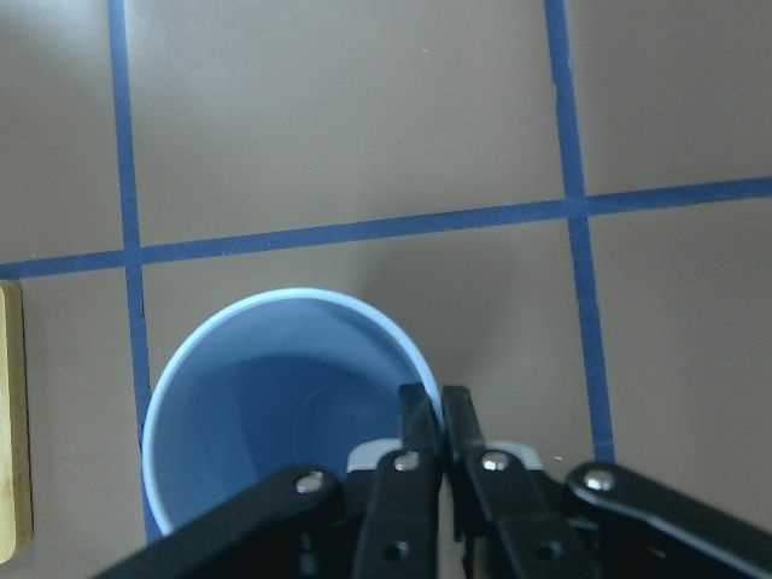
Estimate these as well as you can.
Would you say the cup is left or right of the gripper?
left
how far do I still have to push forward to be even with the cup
about 6.1cm
